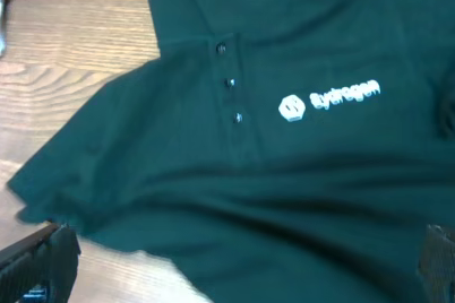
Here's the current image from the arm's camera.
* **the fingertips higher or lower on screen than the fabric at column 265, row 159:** lower
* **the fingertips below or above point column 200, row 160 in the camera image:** below
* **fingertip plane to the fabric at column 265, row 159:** 0.232 m
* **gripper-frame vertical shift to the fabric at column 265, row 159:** down 0.122 m
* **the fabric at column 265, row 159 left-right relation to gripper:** right
